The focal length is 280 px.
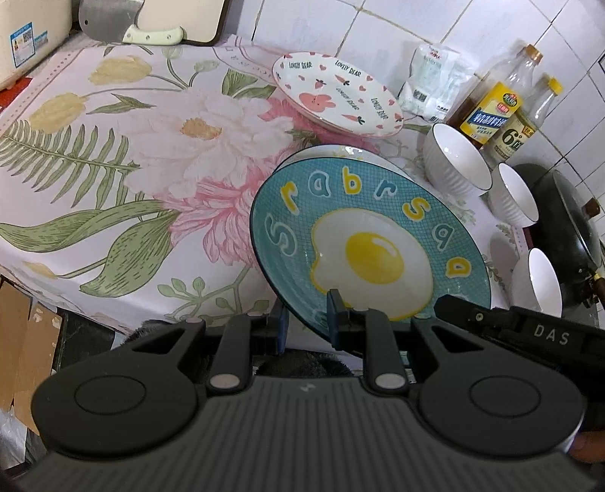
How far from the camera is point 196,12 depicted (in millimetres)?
321

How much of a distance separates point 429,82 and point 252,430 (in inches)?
20.20

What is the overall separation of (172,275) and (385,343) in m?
0.185

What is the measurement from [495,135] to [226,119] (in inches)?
20.34

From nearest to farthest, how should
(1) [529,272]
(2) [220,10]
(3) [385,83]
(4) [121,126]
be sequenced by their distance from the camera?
(4) [121,126] < (1) [529,272] < (2) [220,10] < (3) [385,83]

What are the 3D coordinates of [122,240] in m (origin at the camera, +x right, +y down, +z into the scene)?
(-0.156, 0.005, 0.206)

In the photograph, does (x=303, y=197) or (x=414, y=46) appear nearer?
(x=303, y=197)

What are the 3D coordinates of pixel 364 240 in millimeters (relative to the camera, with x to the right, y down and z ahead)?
(49, 5, 228)

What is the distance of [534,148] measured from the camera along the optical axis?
0.494 meters

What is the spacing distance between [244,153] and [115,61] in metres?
0.287

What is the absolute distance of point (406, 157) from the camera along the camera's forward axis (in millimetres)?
387

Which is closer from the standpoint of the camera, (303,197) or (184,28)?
(303,197)

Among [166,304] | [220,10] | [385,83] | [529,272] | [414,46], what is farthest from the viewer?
[385,83]

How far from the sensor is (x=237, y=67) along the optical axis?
36.6 centimetres

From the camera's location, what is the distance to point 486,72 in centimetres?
38.7

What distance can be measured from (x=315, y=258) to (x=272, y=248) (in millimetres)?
38

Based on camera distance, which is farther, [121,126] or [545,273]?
[545,273]

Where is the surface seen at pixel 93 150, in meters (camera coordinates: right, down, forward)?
(-0.227, -0.090, 0.231)

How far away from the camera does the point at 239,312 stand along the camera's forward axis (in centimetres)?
21.4

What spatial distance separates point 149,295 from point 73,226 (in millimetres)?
103

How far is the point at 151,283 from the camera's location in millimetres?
200

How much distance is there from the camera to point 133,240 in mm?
210

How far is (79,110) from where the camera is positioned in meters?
0.244
